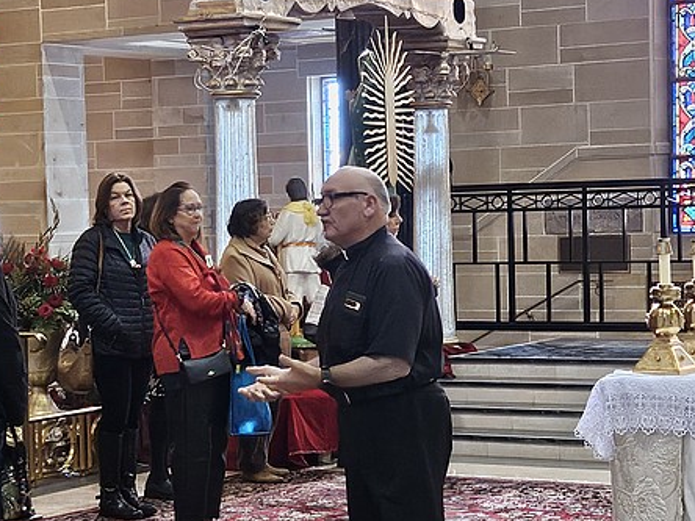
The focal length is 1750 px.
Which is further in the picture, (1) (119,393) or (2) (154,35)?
(2) (154,35)

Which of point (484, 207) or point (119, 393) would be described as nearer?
point (119, 393)

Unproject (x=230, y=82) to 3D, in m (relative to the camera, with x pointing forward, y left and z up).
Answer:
(8.87, 0.59, 0.90)

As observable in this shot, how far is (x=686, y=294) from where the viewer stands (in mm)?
5125

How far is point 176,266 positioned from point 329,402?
2.28 meters

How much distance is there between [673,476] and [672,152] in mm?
8854

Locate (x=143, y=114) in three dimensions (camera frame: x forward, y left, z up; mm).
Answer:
(15253, 1783, 1272)

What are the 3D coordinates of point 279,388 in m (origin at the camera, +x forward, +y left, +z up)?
(4.53, 0.18, -0.33)

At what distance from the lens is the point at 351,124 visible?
10.6 m

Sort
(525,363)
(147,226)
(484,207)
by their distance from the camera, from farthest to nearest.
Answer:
1. (484,207)
2. (525,363)
3. (147,226)

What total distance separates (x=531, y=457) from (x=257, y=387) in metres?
4.84

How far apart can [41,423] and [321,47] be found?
712 cm

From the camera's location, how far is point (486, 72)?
1354cm

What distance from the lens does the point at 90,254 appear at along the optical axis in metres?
7.19

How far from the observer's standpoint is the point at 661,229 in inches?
504

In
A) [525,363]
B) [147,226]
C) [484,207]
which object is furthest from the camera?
[484,207]

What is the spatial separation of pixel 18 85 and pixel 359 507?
10431 millimetres

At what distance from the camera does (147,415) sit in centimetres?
781

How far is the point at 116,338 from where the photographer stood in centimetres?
724

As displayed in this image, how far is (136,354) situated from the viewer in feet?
24.1

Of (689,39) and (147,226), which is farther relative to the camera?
(689,39)

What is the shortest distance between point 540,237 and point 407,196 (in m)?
2.89

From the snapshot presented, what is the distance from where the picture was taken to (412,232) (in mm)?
10589
